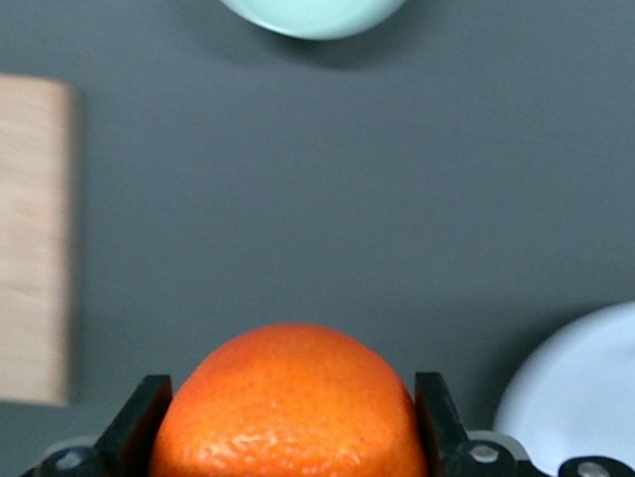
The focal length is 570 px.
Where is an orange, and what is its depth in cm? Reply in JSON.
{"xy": [288, 443], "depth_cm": 11.6}
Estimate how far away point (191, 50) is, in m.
0.396
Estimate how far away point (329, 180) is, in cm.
40.8
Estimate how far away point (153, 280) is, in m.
0.421
